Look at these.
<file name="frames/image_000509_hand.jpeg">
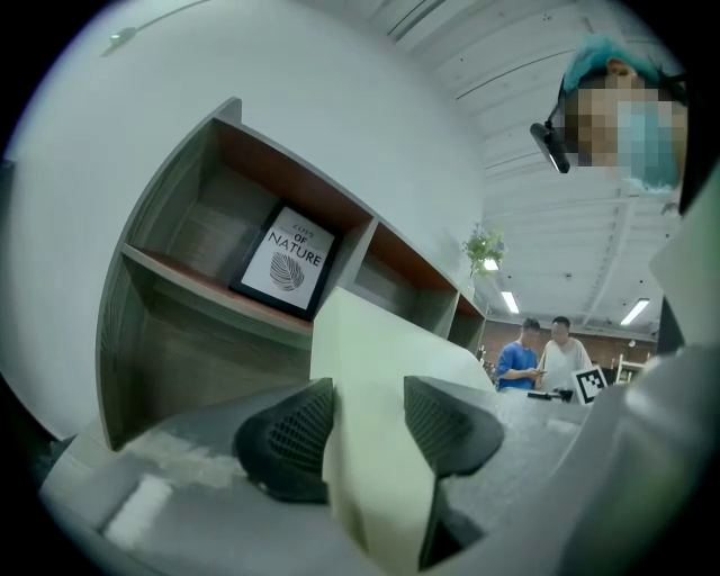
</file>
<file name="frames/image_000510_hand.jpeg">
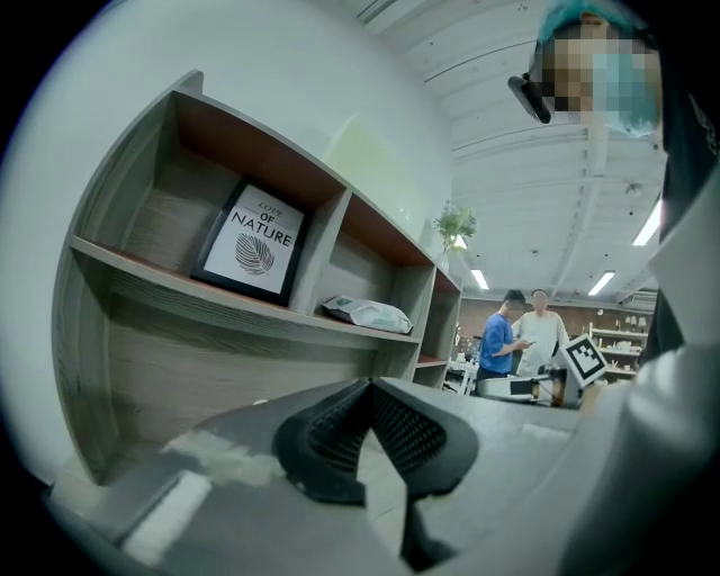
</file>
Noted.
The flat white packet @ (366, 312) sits 314 mm from the camera.
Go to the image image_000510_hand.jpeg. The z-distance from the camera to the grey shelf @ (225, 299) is 147 mm.
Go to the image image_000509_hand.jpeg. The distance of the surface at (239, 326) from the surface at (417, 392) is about 319 mm.
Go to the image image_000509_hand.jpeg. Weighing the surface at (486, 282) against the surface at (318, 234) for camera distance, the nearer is the surface at (318, 234).
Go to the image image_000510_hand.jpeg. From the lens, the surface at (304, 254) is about 282 mm away.
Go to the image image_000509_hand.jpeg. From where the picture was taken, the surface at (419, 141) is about 526 mm away.
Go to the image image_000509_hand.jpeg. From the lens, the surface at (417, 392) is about 85 mm away.
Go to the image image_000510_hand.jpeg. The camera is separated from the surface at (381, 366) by 468 mm.
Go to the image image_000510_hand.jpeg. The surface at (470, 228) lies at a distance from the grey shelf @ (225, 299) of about 684 mm.
